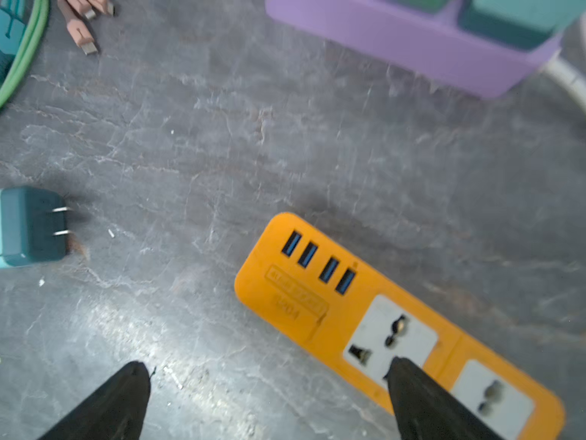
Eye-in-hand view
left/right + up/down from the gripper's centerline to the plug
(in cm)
left: 13.8 cm; up: 2.4 cm

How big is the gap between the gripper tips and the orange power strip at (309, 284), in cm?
4.4 cm

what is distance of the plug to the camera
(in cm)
13.7 cm

